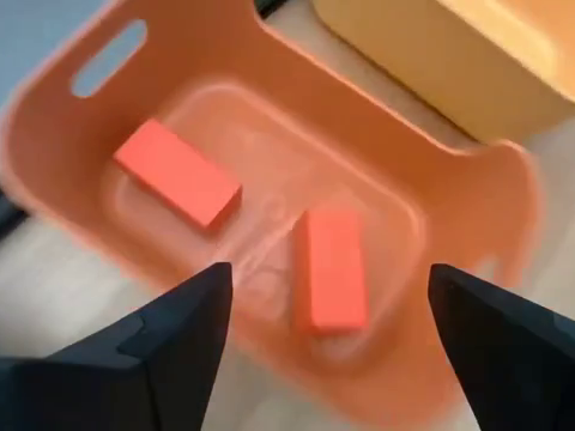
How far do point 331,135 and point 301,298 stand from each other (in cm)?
10.2

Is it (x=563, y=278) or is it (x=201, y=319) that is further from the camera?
(x=563, y=278)

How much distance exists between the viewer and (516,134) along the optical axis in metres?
0.236

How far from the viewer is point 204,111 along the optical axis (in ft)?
0.787

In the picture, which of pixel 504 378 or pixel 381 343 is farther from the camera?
pixel 381 343

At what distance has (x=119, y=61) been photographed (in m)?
0.193

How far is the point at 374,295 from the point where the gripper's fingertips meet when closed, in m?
0.127

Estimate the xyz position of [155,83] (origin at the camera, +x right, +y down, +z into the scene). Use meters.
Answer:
(-0.071, -0.071, 0.211)

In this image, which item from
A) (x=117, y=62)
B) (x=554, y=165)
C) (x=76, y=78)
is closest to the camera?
(x=76, y=78)

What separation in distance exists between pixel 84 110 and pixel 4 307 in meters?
0.112

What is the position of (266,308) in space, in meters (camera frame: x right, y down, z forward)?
(-0.012, 0.052, 0.217)

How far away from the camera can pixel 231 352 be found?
21.0 centimetres

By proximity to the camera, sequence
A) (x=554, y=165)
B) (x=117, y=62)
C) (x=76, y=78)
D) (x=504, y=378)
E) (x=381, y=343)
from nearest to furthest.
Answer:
(x=504, y=378) → (x=76, y=78) → (x=117, y=62) → (x=381, y=343) → (x=554, y=165)

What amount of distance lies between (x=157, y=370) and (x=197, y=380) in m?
0.019

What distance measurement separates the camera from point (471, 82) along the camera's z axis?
0.730 feet

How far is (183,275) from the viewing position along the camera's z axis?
0.697ft

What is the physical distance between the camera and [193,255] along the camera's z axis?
218mm

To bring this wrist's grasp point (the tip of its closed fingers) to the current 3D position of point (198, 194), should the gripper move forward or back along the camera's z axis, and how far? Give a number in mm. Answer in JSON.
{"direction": "forward", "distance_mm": 88}

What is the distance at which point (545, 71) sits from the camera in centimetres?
28.9

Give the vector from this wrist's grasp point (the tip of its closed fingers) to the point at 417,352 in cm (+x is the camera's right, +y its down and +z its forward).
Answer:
(4.9, 4.5, 7.2)

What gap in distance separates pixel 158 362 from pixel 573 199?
0.994ft

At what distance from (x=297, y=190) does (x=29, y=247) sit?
152mm

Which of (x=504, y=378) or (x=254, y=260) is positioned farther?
(x=254, y=260)

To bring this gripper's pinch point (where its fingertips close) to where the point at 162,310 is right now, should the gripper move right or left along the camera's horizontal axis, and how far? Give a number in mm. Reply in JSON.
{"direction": "left", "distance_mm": 37}

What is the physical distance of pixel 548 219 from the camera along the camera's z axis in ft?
0.850

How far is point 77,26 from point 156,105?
0.269ft

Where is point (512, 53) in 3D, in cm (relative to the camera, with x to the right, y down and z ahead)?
(11.3, -8.1, 19.1)
